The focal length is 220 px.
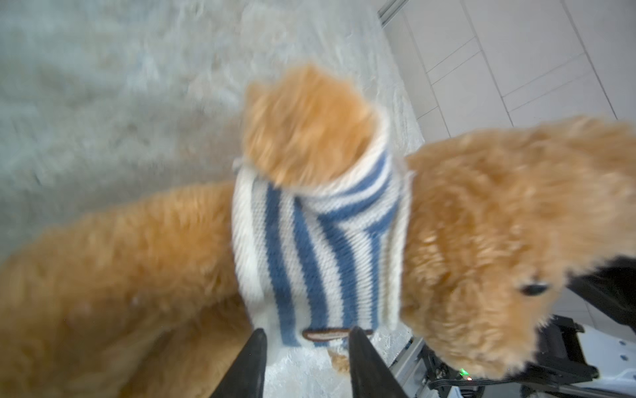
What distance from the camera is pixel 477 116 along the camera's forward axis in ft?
1.885

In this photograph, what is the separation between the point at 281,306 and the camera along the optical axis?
0.351 feet

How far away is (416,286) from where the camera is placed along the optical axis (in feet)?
0.345

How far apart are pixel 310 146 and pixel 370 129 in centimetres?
2.4

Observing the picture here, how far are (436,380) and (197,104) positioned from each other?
0.456m

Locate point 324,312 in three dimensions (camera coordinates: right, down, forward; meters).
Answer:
(0.009, 0.046, 0.108)

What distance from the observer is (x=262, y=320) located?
0.105 meters

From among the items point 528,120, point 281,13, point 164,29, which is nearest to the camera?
point 164,29

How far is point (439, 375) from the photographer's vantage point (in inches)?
12.82

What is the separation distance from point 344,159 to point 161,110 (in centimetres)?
18.9

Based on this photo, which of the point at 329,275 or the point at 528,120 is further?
the point at 528,120

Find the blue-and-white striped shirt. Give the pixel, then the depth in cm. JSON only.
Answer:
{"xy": [320, 241], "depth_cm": 9.7}

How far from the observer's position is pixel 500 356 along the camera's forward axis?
0.091 metres

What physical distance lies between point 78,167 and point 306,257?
168mm

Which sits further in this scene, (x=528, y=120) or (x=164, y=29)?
(x=528, y=120)

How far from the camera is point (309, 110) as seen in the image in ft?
0.270

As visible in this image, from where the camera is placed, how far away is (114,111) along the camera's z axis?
0.171 m

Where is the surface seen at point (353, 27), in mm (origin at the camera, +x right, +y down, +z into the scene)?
(106, -392, 505)
